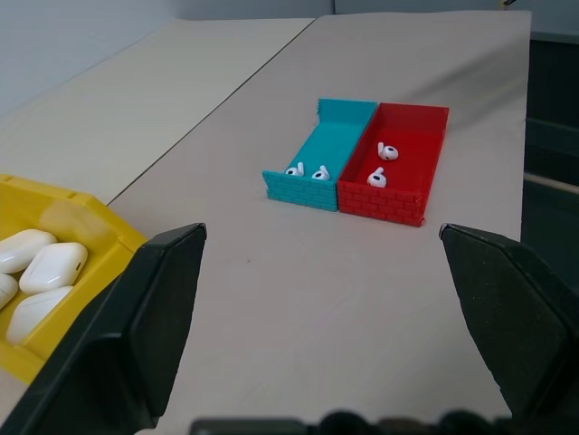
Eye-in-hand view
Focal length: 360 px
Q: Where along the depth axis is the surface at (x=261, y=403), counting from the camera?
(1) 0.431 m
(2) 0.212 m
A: 2
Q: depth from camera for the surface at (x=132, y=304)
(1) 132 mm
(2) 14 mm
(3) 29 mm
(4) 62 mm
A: 4
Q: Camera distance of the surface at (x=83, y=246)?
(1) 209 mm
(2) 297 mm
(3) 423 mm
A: 2
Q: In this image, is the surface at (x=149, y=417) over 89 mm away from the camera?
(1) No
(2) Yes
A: 1
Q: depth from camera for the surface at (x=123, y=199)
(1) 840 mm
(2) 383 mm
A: 2
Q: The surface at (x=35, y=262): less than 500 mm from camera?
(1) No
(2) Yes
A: 2
